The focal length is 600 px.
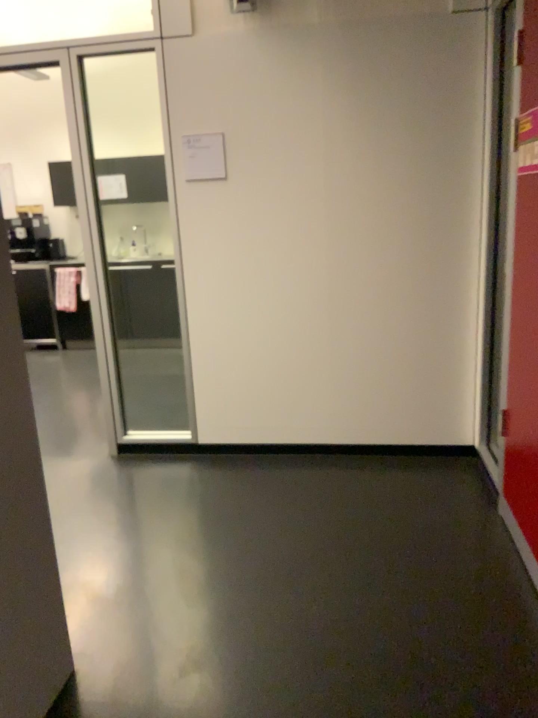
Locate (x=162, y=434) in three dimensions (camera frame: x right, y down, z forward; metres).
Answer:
(-0.60, 0.48, 3.45)

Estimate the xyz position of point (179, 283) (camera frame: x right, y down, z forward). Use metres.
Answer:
(-0.46, -0.35, 3.15)

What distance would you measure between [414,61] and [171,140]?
1.21 metres

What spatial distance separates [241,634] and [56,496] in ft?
4.72

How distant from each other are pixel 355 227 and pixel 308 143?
0.47m

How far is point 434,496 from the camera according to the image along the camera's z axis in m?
2.82

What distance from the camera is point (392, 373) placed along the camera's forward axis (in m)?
3.14

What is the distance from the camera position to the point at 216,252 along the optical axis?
10.2 ft

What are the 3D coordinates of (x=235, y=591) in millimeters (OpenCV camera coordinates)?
(-116, 860, 2156)

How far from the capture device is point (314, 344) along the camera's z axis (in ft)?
10.4

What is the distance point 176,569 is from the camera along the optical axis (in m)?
2.31

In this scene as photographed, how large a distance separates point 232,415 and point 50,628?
67.3 inches

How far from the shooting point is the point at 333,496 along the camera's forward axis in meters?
2.87

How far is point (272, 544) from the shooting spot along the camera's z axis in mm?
2459

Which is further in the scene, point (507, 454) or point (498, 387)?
point (498, 387)

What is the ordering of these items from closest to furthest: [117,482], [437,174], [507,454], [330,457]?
1. [507,454]
2. [437,174]
3. [117,482]
4. [330,457]

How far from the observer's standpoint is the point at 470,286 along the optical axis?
2.97 meters

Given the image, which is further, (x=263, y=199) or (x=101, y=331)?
(x=101, y=331)

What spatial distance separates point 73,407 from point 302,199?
2.49 meters

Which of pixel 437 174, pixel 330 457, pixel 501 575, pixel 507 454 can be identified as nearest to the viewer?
pixel 501 575

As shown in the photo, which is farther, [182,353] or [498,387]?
[182,353]

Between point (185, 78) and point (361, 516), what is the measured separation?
222cm

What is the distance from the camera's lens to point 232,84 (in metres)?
2.89
